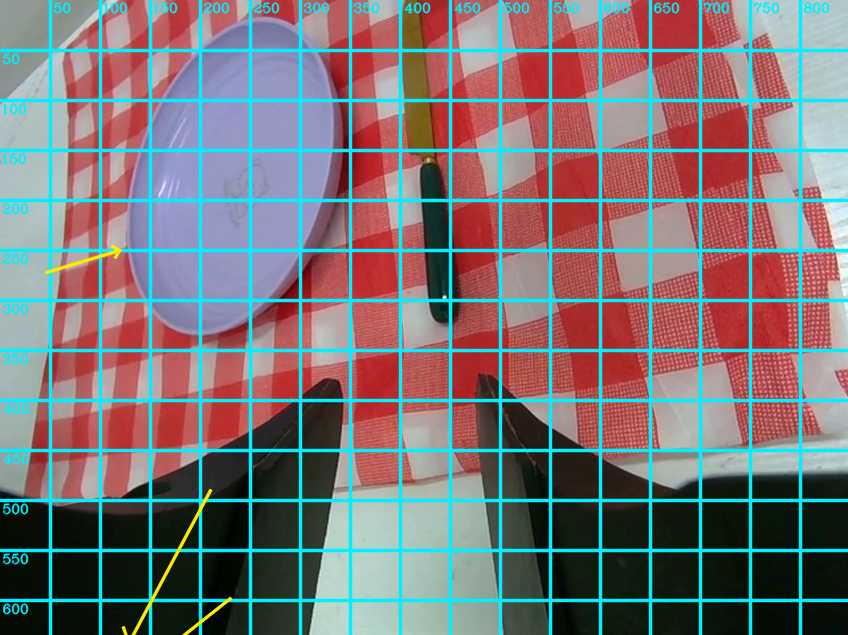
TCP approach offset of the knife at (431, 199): 12.9 cm.
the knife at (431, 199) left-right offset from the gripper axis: Right: 0.8 cm.
